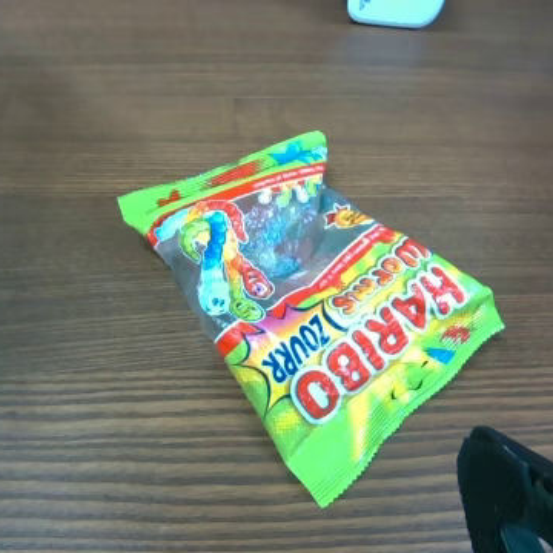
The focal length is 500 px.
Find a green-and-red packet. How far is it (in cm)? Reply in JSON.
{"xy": [346, 320], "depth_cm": 23.9}
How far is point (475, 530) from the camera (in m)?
0.09
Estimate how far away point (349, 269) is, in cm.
25.9
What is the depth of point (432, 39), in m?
0.46
